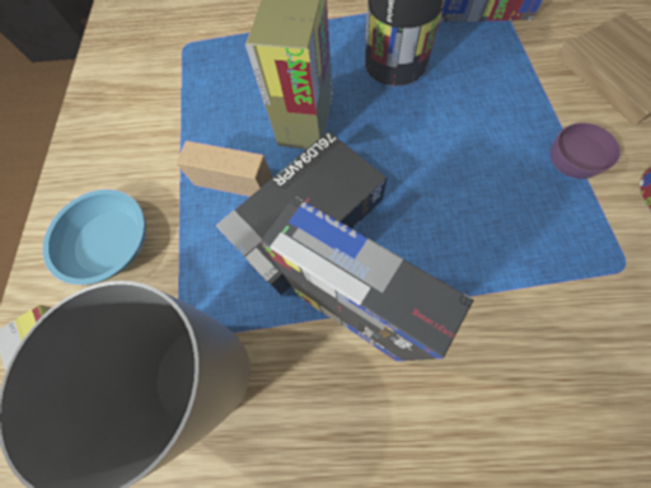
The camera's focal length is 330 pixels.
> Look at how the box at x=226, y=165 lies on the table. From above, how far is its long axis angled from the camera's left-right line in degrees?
14
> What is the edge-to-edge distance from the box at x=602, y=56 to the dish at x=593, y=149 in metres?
0.041
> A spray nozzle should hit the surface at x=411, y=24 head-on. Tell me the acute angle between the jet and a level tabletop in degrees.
0
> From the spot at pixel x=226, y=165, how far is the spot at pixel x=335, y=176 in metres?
0.092
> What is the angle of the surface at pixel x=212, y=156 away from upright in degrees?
90
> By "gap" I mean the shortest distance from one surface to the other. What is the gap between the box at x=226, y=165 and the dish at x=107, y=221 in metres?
0.048
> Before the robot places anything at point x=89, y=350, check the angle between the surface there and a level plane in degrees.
87
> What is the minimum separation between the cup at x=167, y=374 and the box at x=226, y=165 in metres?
0.114
